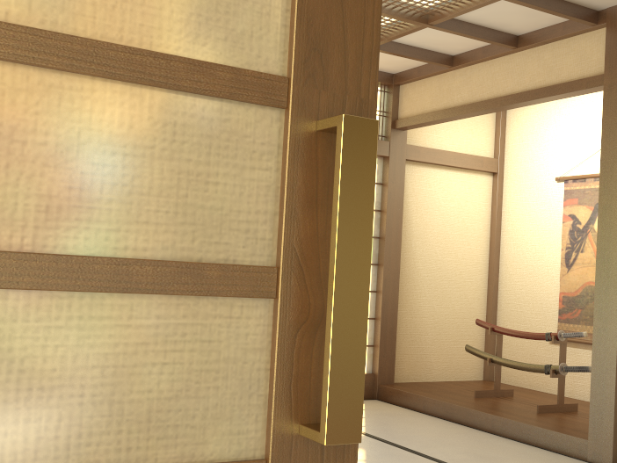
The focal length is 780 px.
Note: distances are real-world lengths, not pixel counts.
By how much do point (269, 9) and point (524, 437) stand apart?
5.39m

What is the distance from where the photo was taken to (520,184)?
7.74 m

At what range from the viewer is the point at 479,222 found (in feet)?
25.8

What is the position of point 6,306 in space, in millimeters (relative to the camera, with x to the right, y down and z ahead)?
(-240, 59, 611)

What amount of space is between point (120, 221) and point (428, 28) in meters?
5.53

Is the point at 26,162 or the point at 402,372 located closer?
the point at 26,162

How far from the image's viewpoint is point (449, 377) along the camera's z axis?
7.65m

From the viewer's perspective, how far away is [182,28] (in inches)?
27.2

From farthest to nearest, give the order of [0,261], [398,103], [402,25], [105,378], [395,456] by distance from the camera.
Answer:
[398,103], [402,25], [395,456], [105,378], [0,261]

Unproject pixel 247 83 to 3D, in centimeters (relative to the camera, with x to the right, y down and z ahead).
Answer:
(-6, -14, 72)

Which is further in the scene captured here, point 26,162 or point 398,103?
point 398,103

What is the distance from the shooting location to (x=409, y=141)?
742cm

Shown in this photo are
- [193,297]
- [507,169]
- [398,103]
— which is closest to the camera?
[193,297]

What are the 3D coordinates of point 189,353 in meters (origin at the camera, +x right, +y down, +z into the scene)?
(-0.11, 0.11, 0.69)

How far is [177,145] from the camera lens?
0.69 metres

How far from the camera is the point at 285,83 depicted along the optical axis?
0.74 m

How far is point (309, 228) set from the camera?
74 cm

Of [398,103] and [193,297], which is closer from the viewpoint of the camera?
[193,297]

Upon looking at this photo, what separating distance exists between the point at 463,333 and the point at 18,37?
7.44 meters

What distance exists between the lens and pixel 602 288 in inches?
202

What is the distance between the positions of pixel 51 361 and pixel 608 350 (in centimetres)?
495

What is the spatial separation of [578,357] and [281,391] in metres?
6.79

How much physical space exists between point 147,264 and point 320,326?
183 mm
